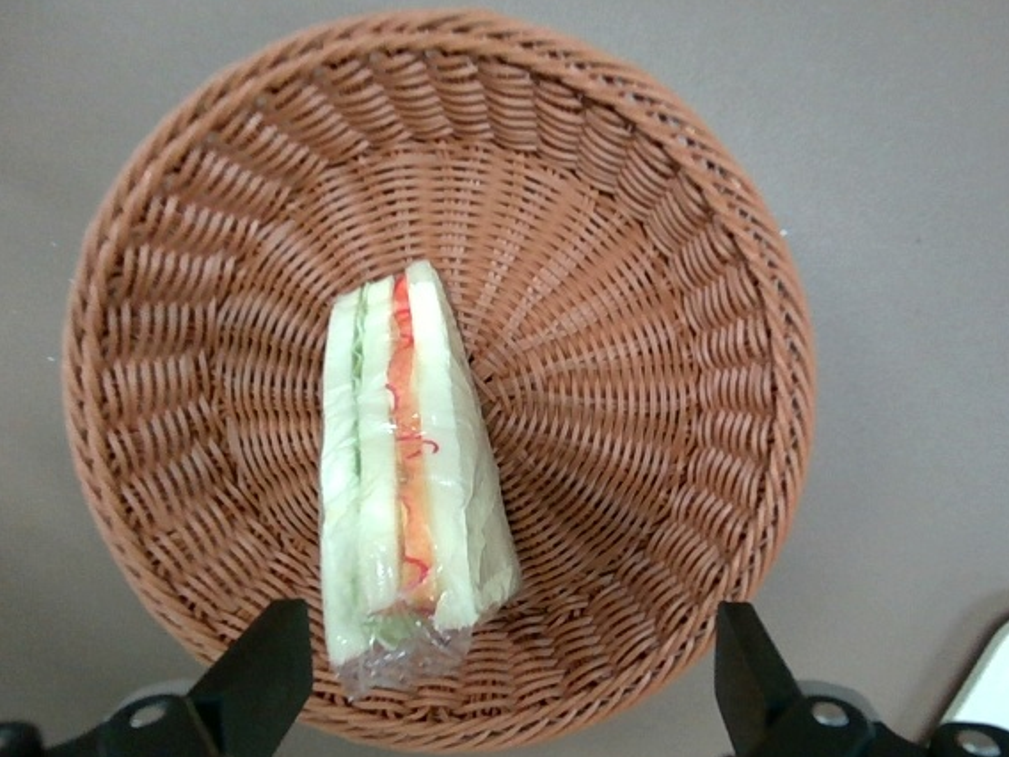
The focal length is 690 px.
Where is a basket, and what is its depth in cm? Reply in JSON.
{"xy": [672, 310], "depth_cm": 30.6}
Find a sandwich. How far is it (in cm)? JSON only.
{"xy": [407, 471], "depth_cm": 22.9}
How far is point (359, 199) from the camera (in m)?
0.296
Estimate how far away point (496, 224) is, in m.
0.297
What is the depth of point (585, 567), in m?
0.323
